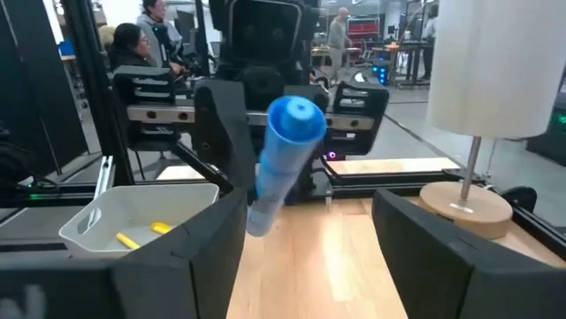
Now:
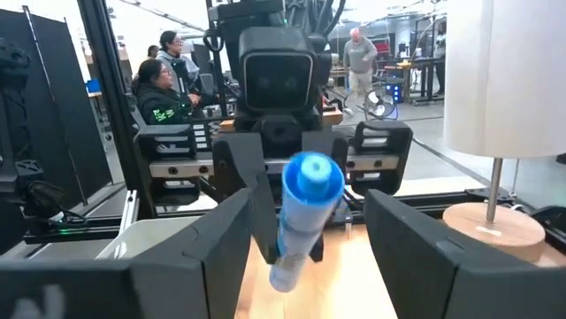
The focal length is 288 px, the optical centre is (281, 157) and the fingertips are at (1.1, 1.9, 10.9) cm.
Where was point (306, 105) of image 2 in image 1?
[290, 58]
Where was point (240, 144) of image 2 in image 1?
[223, 92]
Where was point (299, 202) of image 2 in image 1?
[282, 139]
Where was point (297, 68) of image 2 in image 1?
[285, 18]
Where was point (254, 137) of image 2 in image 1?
[237, 86]
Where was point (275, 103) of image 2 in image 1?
[260, 53]
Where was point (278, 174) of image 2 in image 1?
[259, 125]
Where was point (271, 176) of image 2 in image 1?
[252, 128]
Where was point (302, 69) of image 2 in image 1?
[290, 19]
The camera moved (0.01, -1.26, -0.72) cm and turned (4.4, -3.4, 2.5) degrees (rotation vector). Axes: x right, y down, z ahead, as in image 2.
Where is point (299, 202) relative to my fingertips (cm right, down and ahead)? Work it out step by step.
Same point in image 1: (282, 139)
Lens distortion: small
Corrected for the turn = (282, 139) rotated by (-4.4, 3.4, -2.5) degrees = (299, 161)
Shift in y = 161 - 202 = -41 px
Pixels from centre = 161 - 157 = 4 px
Depth = (focal length * move down - pixels from centre * move ahead) / shift = (288 * (-1.26) - 4 * (-0.72)) / (-41) = (-362.88 - (-2.88)) / (-41) = -360 / (-41) = 8.8 cm
Right of the camera = (x - centre x) * depth / focal length = (299 - 281) * 8.8 / 288 = 0.6 cm
Down from the camera = (y - centre y) * depth / focal length = (202 - 157) * 8.8 / 288 = 1.4 cm
From the fingertips = (right, down, depth) - fingertips = (0.6, 1.4, 8.8) - (1.1, 1.9, 10.9) = (-0.5, -0.5, -2.1) cm
Between the fingers? maybe
